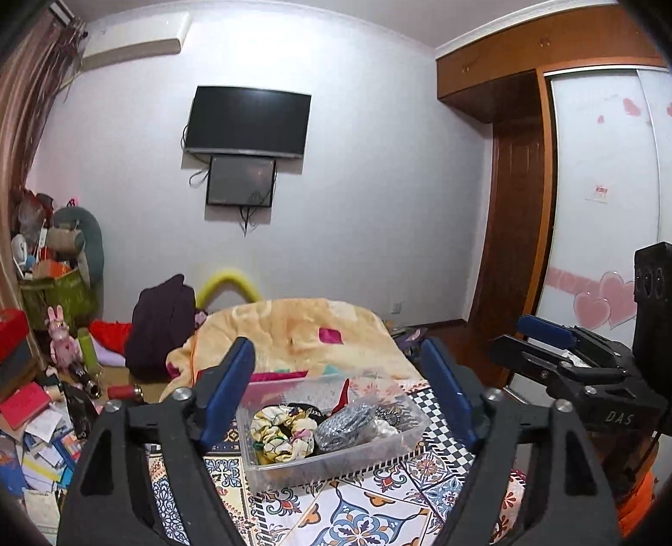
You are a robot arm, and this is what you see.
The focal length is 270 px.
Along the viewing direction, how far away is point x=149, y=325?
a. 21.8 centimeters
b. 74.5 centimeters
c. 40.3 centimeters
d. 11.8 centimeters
b. 74.5 centimeters

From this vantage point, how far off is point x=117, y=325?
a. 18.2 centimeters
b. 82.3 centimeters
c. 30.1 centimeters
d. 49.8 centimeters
b. 82.3 centimeters

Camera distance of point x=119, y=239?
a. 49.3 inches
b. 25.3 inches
a. 49.3 inches

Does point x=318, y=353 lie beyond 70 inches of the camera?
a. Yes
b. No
b. No

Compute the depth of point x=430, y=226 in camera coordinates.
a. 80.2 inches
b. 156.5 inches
a. 80.2 inches

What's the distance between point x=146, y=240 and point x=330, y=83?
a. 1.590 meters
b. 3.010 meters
a. 1.590 meters

